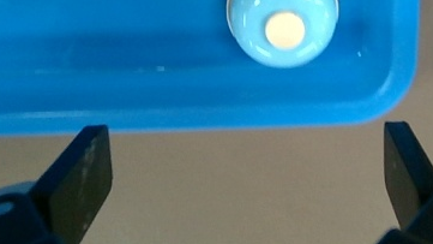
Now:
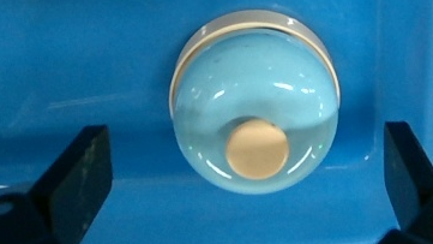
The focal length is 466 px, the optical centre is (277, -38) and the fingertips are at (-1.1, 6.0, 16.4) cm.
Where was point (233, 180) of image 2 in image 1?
[268, 51]
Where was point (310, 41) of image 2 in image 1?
out of view
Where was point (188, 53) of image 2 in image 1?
out of view
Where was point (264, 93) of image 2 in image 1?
out of view
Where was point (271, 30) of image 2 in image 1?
out of view
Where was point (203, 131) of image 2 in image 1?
[250, 19]
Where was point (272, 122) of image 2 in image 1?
[295, 13]
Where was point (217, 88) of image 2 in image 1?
out of view
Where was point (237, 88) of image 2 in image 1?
out of view
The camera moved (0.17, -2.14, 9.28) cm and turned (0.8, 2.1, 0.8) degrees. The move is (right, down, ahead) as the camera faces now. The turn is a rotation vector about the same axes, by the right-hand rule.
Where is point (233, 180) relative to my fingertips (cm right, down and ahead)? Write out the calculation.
Same point in image 1: (268, 51)
Lens distortion: small
With the camera's turn undone = (268, 51) rotated by (-0.8, -2.1, -0.8) degrees = (252, 58)
Parallax in y = 58 − 180 = -122 px
Pixels from centre = 58 − (-38) = 96 px
Depth = (focal length × move down − pixels from centre × move ahead) / parallax = (466 × (-2.14) − 96 × 9.28) / (-122) = (-997.24 − 890.88) / (-122) = -1888.12 / (-122) = 15.5 cm
Right of the camera = (x − centre x) × depth / focal length = (233 − 277) × 15.5 / 466 = -1.5 cm
Down from the camera = (y − centre y) × depth / focal length = (180 − (-38)) × 15.5 / 466 = 7.3 cm
Offset = (right, down, depth) − fingertips = (-1.5, 7.3, 15.5) − (-1.1, 6.0, 16.4) = (-0.4, 1.3, -0.9) cm
Is that point where the fingertips would close? maybe
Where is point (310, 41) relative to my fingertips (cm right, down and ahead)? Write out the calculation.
Same point in image 1: out of view, so can't triangulate
Depth by eye ≈ 16.9 cm
Right of the camera = (x − centre x) × depth / focal length = (310 − 277) × 16.9 / 466 = 1.2 cm
Down from the camera = (y − centre y) × depth / focal length = (41 − (-38)) × 16.9 / 466 = 2.9 cm
Offset = (right, down, depth) − fingertips = (1.2, 2.9, 16.9) − (-1.1, 6.0, 16.4) = (2.3, -3.1, 0.5) cm
Is that point where the fingertips would close? no
